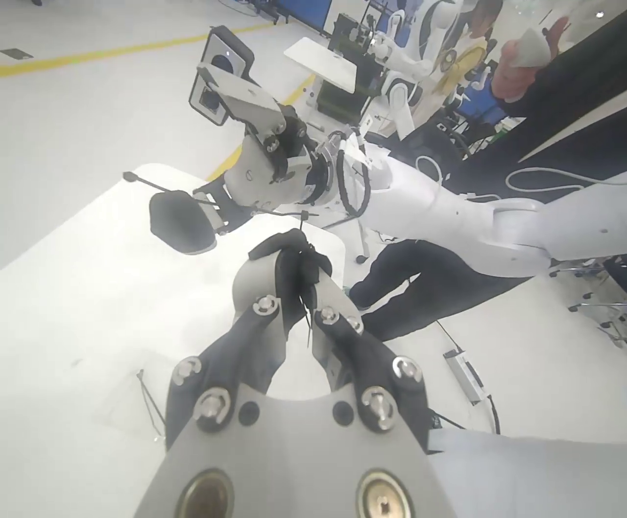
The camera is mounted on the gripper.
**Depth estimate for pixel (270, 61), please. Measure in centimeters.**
~338.6 cm

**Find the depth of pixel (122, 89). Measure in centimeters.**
~174.6 cm

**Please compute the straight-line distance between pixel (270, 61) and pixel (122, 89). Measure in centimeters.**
~254.1 cm

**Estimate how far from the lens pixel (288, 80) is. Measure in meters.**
~3.176 m

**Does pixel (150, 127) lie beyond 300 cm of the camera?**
No

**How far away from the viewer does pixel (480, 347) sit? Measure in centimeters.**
~159.7 cm

